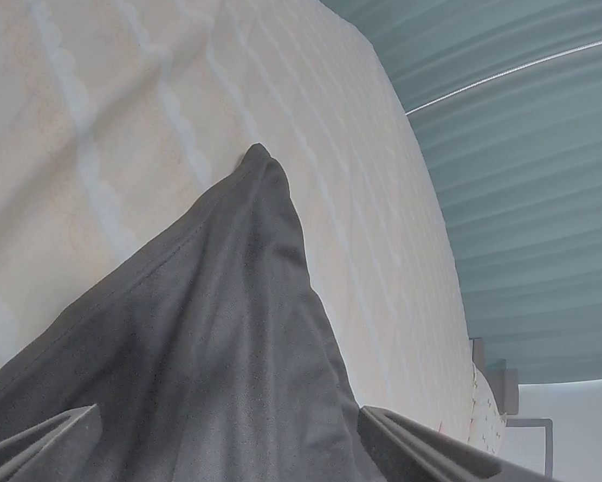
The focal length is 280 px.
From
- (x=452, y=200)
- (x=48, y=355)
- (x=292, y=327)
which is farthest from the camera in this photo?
(x=452, y=200)

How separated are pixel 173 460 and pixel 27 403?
0.277ft

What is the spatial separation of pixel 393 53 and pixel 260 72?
4.283 feet

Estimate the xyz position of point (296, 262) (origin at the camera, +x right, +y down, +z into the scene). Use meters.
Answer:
(-0.003, 0.018, 0.236)

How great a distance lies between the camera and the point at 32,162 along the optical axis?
3.81 inches

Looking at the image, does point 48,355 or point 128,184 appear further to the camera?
point 128,184

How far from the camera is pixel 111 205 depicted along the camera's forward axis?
0.130 metres

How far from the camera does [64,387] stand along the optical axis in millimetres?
86

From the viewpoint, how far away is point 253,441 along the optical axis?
0.160m

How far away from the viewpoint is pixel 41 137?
10.2 cm

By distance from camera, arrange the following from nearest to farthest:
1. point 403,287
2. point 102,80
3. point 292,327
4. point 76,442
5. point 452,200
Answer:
point 76,442, point 102,80, point 292,327, point 403,287, point 452,200

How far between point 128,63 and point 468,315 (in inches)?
73.85

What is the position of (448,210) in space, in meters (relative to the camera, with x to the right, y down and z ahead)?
(0.766, -0.165, 1.432)

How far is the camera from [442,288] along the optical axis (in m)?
0.815

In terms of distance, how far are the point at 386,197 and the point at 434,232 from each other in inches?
17.44

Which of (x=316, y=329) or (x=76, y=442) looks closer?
(x=76, y=442)

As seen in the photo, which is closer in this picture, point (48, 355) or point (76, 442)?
point (76, 442)

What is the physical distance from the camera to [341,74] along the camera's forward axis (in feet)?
1.731

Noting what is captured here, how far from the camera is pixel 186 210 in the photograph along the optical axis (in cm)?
17.0

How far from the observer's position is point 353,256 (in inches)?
13.50

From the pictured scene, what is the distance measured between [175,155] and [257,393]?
17.2 cm

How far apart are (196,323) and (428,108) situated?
149.9 centimetres

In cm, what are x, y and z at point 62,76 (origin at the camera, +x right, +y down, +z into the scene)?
(-13.3, -10.6, 11.7)
